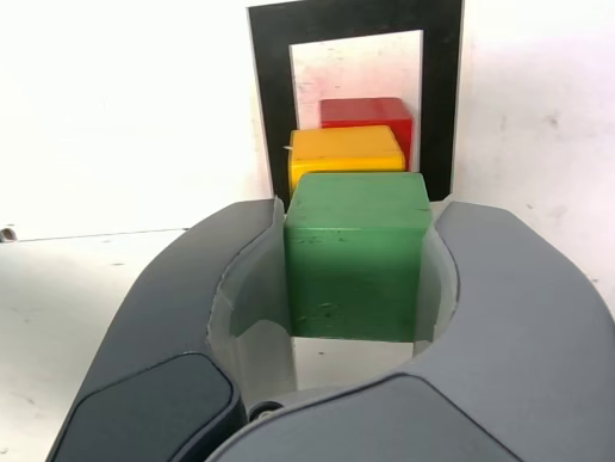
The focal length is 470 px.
Question: Please determine how far apart the spot at <136, 269> and the spot at <175, 24> are. In meters, please.
Answer: around 0.144 meters

Question: What's nearer the camera in this picture, the spot at <576, 166> or the spot at <306, 364>?
Answer: the spot at <576, 166>

Question: Please estimate how far the spot at <57, 344> lies from the spot at <306, 364>. In meters, please.
Answer: around 0.175 meters

Question: how about the spot at <57, 344>, is it farther than 0.6 meters from the camera
Answer: no

